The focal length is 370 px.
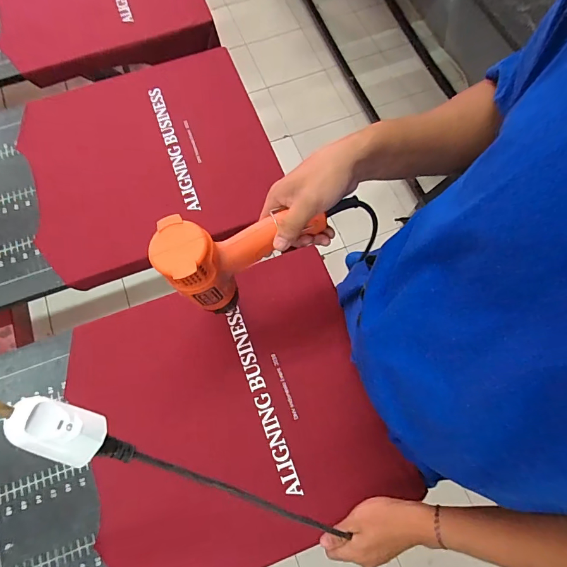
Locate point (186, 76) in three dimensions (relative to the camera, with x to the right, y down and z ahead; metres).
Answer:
(-0.189, -0.403, 0.729)

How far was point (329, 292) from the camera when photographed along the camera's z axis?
0.593 m

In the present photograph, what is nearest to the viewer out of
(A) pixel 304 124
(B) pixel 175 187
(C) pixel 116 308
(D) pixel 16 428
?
(D) pixel 16 428

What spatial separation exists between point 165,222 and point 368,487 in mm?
427

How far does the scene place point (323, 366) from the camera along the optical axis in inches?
22.05

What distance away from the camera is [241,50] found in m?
1.935

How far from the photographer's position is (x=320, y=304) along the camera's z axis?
0.589m

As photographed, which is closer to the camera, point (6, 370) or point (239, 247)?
point (239, 247)

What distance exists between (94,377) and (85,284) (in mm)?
159

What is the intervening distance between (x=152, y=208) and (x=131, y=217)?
4.5 cm

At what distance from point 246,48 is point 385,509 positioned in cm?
211.9

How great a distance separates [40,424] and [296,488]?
1.161 ft

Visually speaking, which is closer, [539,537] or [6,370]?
[539,537]

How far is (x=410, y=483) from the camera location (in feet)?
1.618

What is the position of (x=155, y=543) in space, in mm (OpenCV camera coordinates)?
(-171, 346, 476)

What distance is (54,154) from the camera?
0.681 metres

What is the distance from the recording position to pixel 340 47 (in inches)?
83.93

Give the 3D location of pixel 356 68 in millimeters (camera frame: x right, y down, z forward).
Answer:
(389, -1157, 2061)

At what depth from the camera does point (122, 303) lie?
1.472 m

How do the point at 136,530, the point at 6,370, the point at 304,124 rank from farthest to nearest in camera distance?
the point at 304,124 → the point at 6,370 → the point at 136,530

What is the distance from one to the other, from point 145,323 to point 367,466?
39.3 centimetres

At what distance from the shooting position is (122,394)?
1.810 feet

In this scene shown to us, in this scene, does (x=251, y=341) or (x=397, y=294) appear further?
(x=251, y=341)
